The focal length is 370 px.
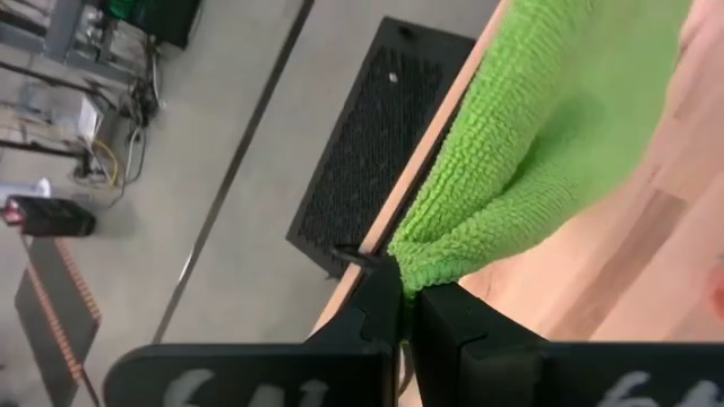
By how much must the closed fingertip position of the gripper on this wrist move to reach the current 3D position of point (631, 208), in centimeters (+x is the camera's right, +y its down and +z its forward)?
(24.6, -1.8, 23.9)

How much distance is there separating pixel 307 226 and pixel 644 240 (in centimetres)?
70.4

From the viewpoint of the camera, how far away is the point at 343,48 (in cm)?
164.0

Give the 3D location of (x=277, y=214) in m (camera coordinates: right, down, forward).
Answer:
(-0.426, 0.034, 1.778)

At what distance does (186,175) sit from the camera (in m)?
2.227

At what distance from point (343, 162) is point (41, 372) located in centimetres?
374.5

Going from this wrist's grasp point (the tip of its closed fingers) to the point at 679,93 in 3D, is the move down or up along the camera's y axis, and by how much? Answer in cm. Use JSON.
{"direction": "up", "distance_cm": 12.5}

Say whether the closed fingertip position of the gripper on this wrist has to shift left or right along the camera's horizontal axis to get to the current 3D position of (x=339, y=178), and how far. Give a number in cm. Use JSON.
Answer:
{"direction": "left", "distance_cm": 7.1}

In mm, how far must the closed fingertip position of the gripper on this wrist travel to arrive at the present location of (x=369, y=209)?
716

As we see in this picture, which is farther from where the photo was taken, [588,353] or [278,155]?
[278,155]

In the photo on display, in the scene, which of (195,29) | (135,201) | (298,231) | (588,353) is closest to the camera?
(588,353)

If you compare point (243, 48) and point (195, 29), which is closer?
point (243, 48)

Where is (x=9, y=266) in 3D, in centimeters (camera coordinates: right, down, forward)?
(-343.3, 56.9, 350.2)

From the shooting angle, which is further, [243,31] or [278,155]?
[243,31]

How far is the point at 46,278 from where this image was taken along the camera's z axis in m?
3.136

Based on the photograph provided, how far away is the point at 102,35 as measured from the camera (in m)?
2.312

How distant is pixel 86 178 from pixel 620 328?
3306 mm

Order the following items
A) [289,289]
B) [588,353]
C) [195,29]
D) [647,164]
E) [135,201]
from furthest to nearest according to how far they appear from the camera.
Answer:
[135,201]
[195,29]
[289,289]
[647,164]
[588,353]

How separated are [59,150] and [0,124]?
1031mm

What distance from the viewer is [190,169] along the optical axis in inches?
86.75

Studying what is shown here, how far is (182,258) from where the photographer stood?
7.134 ft

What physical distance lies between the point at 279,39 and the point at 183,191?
1.077 meters

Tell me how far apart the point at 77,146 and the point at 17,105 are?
109.6 centimetres

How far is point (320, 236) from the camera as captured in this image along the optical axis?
35.09 inches

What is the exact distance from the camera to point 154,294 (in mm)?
2303

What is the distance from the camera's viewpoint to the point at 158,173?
2391 millimetres

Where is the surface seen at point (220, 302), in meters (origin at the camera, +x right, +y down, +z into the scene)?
(-0.784, 0.513, 1.967)
